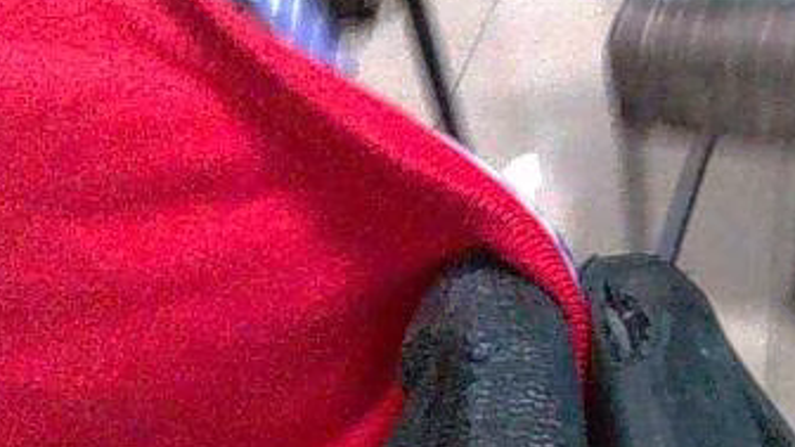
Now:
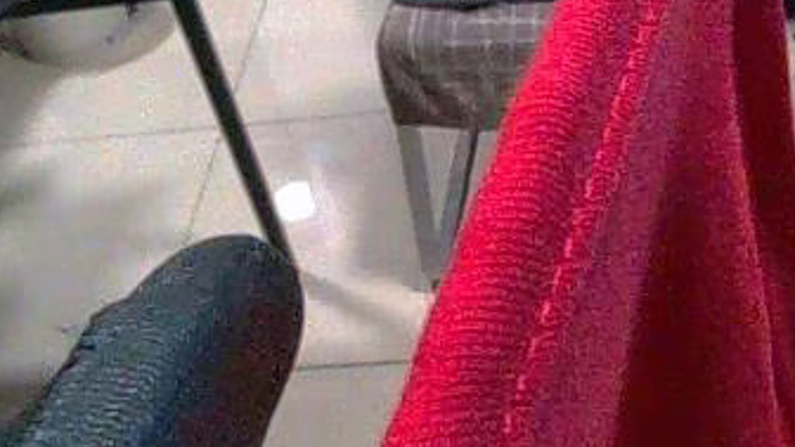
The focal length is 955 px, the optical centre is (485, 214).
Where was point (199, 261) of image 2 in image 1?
on the gripper
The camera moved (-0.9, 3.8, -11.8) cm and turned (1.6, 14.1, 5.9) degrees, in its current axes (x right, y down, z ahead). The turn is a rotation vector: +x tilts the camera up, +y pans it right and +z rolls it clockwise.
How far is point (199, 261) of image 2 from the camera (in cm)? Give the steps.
In image 1: it moves with the camera, so can't triangulate
Depth ≈ 9.0 cm
